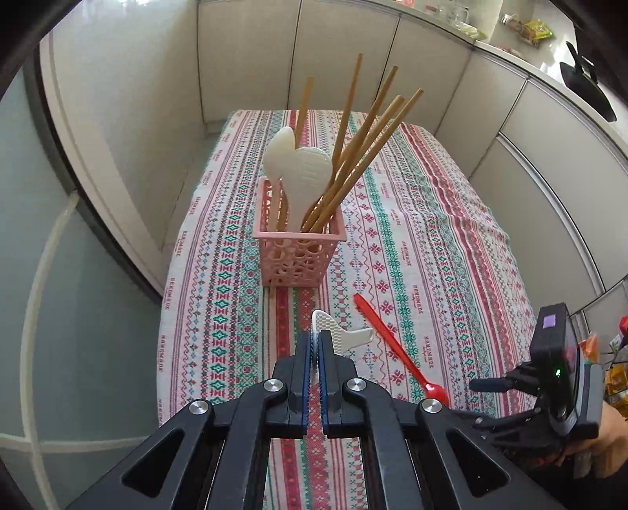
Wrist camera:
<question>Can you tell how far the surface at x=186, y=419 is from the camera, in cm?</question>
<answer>5.3 centimeters</answer>
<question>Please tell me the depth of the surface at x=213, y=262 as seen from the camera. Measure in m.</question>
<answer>0.282 meters</answer>
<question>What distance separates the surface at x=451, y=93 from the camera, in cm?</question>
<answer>82.0 centimeters</answer>
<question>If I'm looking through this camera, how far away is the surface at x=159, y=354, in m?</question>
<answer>0.217 meters</answer>
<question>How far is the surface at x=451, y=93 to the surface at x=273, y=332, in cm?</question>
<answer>135.9 centimeters</answer>
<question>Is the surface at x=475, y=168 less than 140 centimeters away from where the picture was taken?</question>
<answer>yes</answer>
